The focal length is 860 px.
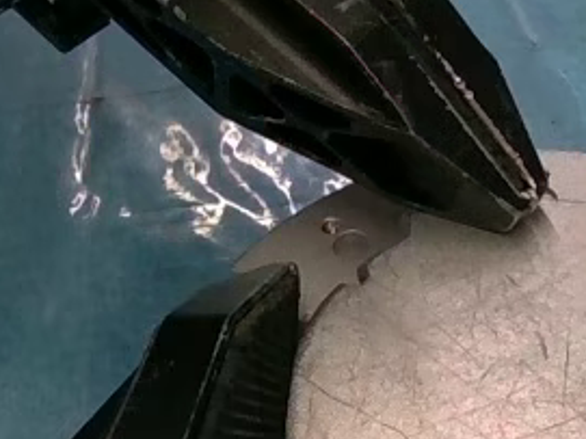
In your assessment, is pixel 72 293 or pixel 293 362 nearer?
pixel 293 362

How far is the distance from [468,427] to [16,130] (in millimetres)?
146

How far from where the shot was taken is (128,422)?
0.072 meters

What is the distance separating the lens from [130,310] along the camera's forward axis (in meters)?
0.167

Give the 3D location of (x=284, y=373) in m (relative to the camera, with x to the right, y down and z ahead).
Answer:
(-0.001, 0.016, 0.092)

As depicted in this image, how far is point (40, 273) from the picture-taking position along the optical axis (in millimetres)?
175

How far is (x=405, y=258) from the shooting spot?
10.1 centimetres

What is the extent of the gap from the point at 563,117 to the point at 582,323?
10.6cm

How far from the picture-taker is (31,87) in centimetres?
20.9

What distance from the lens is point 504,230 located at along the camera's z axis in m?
0.100

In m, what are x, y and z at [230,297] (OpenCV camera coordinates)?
(-0.006, 0.008, 0.090)

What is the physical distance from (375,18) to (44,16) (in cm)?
6.0

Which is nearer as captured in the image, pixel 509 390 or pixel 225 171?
pixel 509 390

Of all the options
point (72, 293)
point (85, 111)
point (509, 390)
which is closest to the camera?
point (509, 390)

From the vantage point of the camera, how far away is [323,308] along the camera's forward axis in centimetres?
9.9

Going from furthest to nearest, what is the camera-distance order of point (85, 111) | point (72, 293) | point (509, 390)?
1. point (85, 111)
2. point (72, 293)
3. point (509, 390)

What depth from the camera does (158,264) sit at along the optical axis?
17.3cm

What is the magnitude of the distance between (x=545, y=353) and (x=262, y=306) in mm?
31

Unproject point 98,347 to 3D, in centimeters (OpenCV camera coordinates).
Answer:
(-3.5, 2.3, 16.3)

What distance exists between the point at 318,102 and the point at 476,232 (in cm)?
2.5

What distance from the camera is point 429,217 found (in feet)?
0.345

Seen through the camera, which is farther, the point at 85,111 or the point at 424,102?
the point at 85,111

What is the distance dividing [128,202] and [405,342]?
0.341 ft
